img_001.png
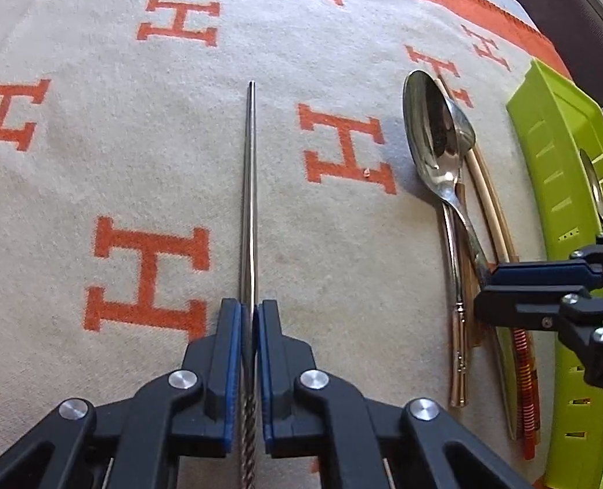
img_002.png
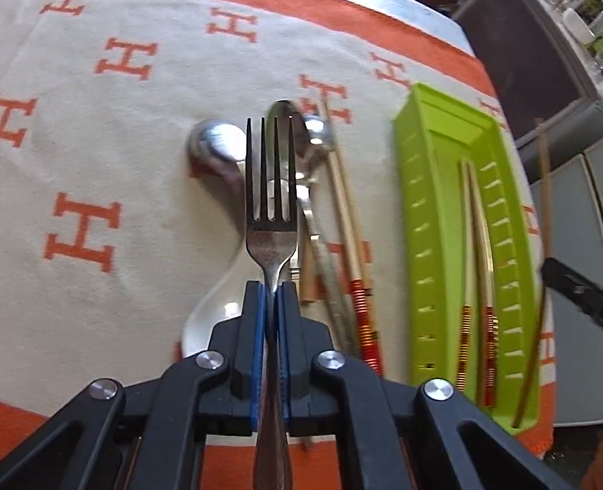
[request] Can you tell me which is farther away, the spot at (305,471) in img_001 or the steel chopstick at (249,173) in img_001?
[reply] Of the spot at (305,471) in img_001 and the steel chopstick at (249,173) in img_001, the one with the larger depth is the steel chopstick at (249,173) in img_001.
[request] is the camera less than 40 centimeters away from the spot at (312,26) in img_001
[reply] Yes.
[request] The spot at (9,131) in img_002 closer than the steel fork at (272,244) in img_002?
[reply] No.
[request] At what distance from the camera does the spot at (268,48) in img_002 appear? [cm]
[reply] Seen from the camera, the spot at (268,48) in img_002 lies at a depth of 28.1 centimeters.
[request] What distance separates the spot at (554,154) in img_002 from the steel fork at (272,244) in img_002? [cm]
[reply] From the spot at (554,154) in img_002 to the steel fork at (272,244) in img_002 it is 82.7 centimeters.
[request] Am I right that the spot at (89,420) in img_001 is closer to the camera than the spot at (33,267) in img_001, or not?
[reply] Yes.
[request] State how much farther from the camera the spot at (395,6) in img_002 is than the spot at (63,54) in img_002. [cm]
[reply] The offset in depth of the spot at (395,6) in img_002 relative to the spot at (63,54) in img_002 is 20.0 centimeters.
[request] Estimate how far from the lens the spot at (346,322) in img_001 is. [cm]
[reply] The camera sees the spot at (346,322) in img_001 at a depth of 14.2 centimeters.
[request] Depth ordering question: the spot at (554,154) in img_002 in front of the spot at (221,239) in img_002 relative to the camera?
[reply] No.
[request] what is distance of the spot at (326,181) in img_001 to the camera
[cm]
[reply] The distance from the camera to the spot at (326,181) in img_001 is 15.9 centimeters.
